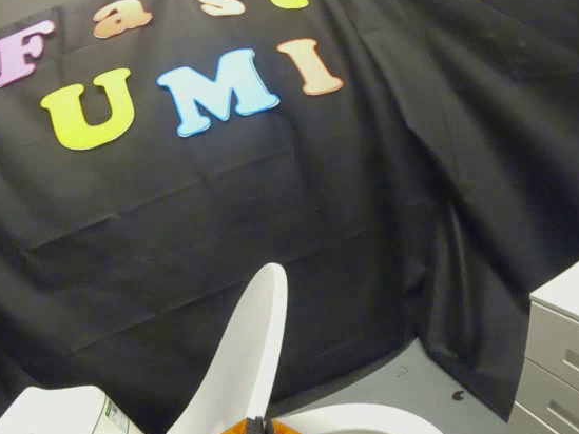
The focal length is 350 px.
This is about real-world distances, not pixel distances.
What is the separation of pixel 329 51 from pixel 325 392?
148.2 cm

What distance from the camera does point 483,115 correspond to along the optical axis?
0.912m

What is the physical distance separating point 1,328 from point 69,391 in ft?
2.102

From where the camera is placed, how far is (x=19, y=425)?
28.2 cm

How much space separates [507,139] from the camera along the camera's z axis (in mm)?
855

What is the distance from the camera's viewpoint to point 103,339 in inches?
34.34

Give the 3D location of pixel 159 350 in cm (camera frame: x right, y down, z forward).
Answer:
(-39.9, 45.8, 93.1)

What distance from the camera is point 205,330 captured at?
3.249 ft

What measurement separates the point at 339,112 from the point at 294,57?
1.003 feet

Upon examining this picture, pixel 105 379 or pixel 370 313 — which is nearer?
pixel 105 379

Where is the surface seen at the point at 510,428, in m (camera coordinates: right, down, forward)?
(0.438, 0.422, 0.433)

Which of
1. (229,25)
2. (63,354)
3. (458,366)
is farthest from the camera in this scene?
(229,25)

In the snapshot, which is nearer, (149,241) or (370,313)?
(149,241)

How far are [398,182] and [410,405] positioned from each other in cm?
87.5

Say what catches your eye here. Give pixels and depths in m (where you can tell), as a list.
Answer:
- white toilet lid (244, 359)
- grey floor (415, 375): 0.966 m

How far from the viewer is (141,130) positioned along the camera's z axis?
3.369ft

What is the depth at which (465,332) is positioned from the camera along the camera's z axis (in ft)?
3.277

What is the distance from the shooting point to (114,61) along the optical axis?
103.2 cm
